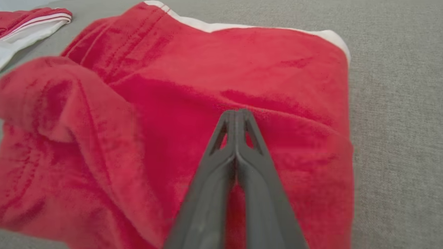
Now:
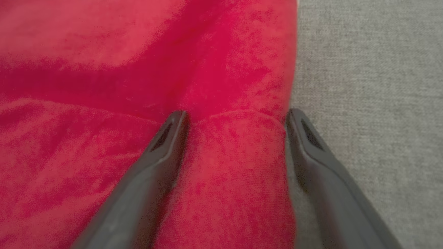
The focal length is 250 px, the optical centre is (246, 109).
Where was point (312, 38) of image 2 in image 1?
[357, 94]
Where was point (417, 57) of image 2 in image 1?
[439, 117]
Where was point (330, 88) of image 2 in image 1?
[369, 134]
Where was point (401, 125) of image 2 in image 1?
[421, 167]
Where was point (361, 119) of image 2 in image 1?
[391, 159]
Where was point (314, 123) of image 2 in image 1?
[355, 158]
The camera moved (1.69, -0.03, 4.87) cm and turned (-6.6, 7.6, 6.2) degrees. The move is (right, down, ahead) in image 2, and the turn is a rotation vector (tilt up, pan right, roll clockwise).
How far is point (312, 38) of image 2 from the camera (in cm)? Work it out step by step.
Same point in image 1: (357, 94)
Lens distortion: small
Corrected for the turn = (357, 94) rotated by (6.6, -7.6, -6.2) degrees = (317, 56)
Parallax in y = 56 - 38 = 18 px
Pixels from centre = 56 - 109 = -53 px
Depth = (focal length * move down - pixels from centre * move ahead) / parallax = (250 * (-0.03) - (-53) * 4.87) / 18 = (-7.5 - (-258.11)) / 18 = 250.61 / 18 = 13.9 cm
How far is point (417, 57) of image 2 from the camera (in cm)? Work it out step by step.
Same point in image 1: (439, 117)
Lens distortion: small
Corrected for the turn = (439, 117) rotated by (6.6, -7.6, -6.2) degrees = (390, 71)
Parallax in x = 390 - 417 = -27 px
Pixels from centre = 390 - 246 = 144 px
Depth = (focal length * move right - pixels from centre * move ahead) / parallax = (250 * 1.69 - 144 * 4.87) / (-27) = (422.5 - 701.28) / (-27) = -278.78 / (-27) = 10.3 cm
